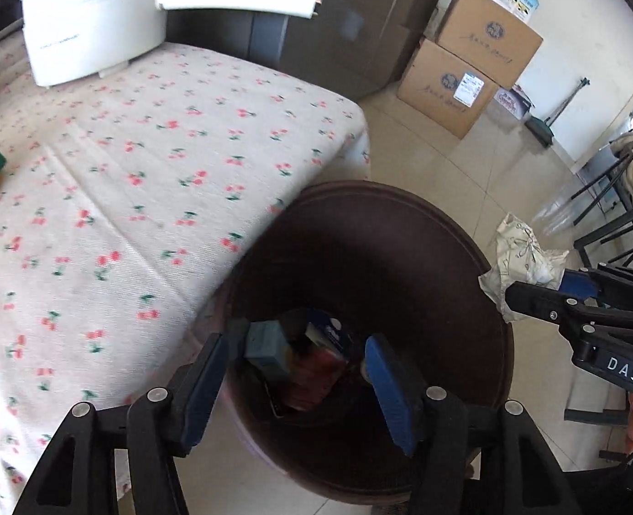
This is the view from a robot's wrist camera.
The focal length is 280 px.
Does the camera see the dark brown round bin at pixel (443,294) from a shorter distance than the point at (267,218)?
No.

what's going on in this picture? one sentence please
black robot grippers are near a big dark brown bin with a few items inside, with one holding a crumpled piece of paper, next to a table covered with a patterned cloth.

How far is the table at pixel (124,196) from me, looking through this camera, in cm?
14.2 cm.

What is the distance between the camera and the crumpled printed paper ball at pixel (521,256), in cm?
14.5 cm.

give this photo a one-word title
tidying

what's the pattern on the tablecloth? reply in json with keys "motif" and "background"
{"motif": "red cherries with green leaves", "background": "white"}

